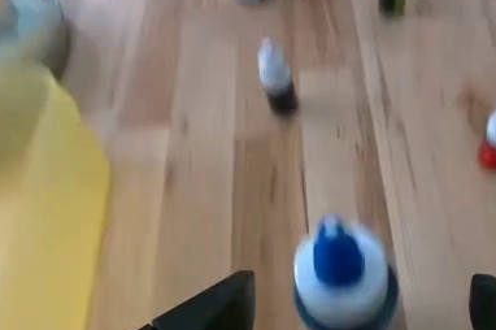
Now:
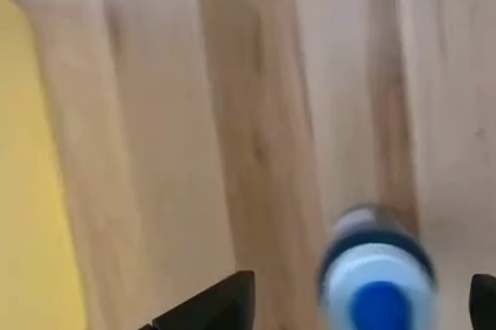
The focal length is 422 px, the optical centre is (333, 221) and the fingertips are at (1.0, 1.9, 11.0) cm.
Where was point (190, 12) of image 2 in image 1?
[227, 163]
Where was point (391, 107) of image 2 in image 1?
[376, 223]
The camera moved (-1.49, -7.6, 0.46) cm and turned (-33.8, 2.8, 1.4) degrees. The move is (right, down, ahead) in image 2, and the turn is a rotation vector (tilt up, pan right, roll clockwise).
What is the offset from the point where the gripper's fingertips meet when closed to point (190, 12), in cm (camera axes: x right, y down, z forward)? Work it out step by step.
Match in image 1: (227, 163)
Lens distortion: small
With the camera's turn undone = (227, 163) rotated by (33.8, -2.8, -1.4) degrees = (160, -154)
Shift in y = -154 − 12 = -166 px
Pixels from centre = -154 − 221 = -375 px
Depth = (focal length × move down − pixels from centre × move ahead) / shift = (422 × (-7.6) − (-375) × 0.46) / (-166) = (-3207.2 − (-172.5)) / (-166) = -3034.7 / (-166) = 18.3 cm
Right of the camera ≈ -6.3 cm
Down from the camera ≈ -9.2 cm
Offset = (right, down, depth) − fingertips = (-6.3, -9.2, 18.3) − (1.0, 1.9, 11.0) = (-7.3, -11.1, 7.3) cm
Between the fingers? no
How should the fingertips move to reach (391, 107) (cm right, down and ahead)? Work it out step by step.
Match in image 1: (376, 223)
Lens distortion: small
With the camera's turn undone = (376, 223) rotated by (33.8, -2.8, -1.4) degrees = (358, -59)
Shift in y = -59 − 107 = -166 px
Pixels from centre = -59 − 221 = -280 px
Depth = (focal length × move down − pixels from centre × move ahead) / shift = (422 × (-7.6) − (-280) × 0.46) / (-166) = (-3207.2 − (-128.8)) / (-166) = -3078.4 / (-166) = 18.5 cm
Right of the camera = (x − centre x) × depth / focal length = (391 − 333) × 18.5 / 422 = 2.5 cm
Down from the camera = (y − centre y) × depth / focal length = (107 − 221) × 18.5 / 422 = -5.0 cm
Offset = (right, down, depth) − fingertips = (2.5, -5.0, 18.5) − (1.0, 1.9, 11.0) = (1.5, -6.9, 7.5) cm
Between the fingers? no
